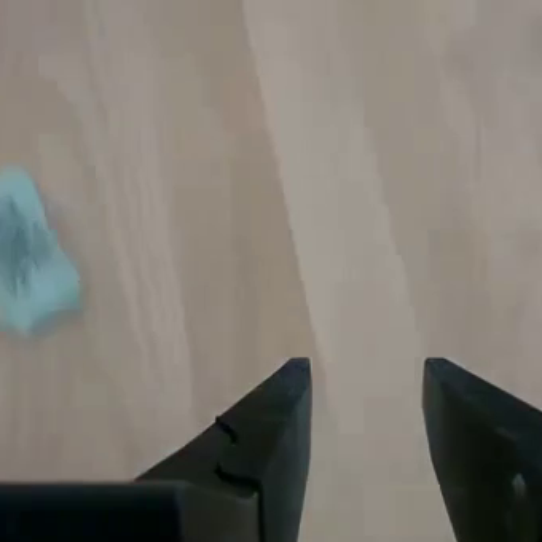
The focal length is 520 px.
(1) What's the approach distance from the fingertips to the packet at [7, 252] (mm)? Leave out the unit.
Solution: 69
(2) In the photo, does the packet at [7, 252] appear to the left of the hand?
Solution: Yes
